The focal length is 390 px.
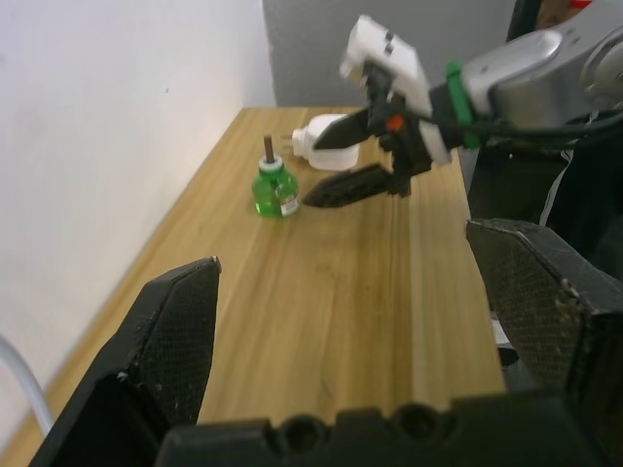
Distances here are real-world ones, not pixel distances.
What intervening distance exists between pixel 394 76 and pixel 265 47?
0.489 metres

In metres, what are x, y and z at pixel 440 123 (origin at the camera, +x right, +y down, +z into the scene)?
(0.093, -0.080, 0.279)

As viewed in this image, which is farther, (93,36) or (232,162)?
(232,162)

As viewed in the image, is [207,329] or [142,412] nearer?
[142,412]

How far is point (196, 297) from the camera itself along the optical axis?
88mm

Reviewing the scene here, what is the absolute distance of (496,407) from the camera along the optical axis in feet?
0.179

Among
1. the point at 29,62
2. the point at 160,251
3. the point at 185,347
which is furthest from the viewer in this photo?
the point at 160,251

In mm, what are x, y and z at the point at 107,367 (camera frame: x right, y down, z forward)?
(-34, 22, 62)

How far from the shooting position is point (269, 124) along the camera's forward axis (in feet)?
1.796

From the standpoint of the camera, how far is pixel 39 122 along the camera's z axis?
0.245 meters

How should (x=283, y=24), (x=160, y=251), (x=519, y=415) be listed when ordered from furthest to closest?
(x=283, y=24)
(x=160, y=251)
(x=519, y=415)

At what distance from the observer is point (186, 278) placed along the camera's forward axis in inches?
3.39

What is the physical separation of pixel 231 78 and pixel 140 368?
1.783ft

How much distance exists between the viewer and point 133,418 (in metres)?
0.064

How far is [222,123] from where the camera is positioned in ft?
1.727

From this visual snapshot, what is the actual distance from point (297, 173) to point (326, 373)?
0.242 metres

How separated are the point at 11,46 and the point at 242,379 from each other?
244 millimetres

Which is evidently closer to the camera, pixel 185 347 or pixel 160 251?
pixel 185 347

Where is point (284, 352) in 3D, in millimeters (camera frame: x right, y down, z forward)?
(-19, 81, 260)

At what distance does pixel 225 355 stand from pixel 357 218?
0.179m

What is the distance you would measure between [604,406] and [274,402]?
20.1 centimetres

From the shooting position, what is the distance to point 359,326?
0.277 m

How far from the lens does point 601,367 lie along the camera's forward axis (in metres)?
0.063
